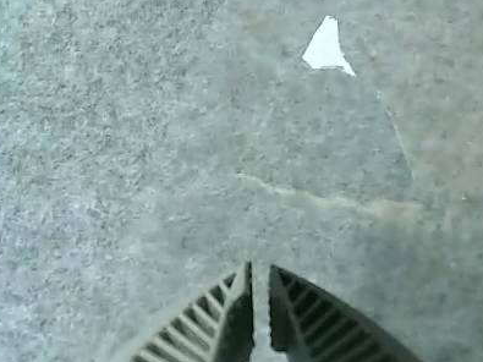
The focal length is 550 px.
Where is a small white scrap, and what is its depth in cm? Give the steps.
Location: (325, 47)
Endpoints: (302, 58), (340, 46)
Size in pixels = √((340 − 302)² + (58 − 46)²) = 40 px
Actual size ≈ 1.3 cm
Distance from the camera = focal length × actual size / size in pixels = 550 × 1.3 / 40 = 17.9 cm
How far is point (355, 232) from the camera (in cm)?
17.1
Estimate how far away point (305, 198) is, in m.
0.18
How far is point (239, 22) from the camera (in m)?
0.20
